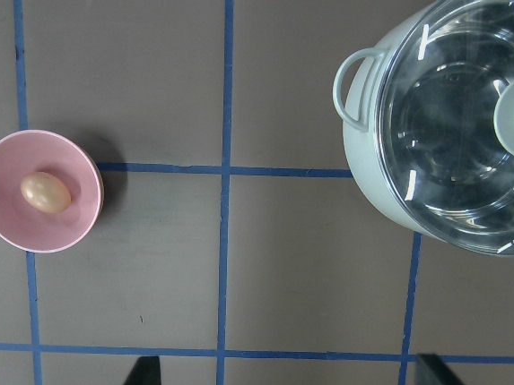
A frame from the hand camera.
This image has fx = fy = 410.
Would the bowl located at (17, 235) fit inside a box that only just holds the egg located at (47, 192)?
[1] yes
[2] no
[2] no
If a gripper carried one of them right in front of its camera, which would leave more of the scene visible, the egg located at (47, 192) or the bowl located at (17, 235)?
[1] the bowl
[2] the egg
[2] the egg
